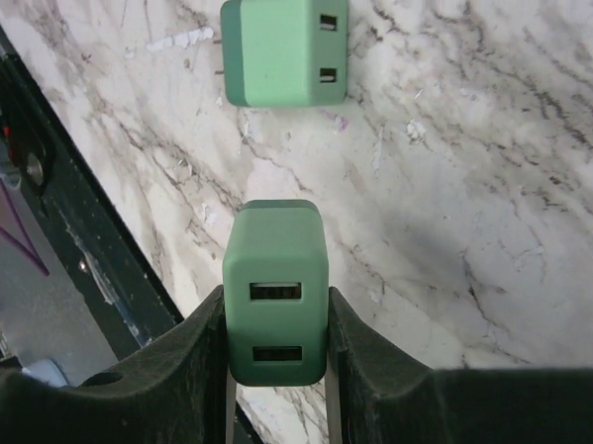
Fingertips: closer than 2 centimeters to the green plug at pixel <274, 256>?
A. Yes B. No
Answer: B. No
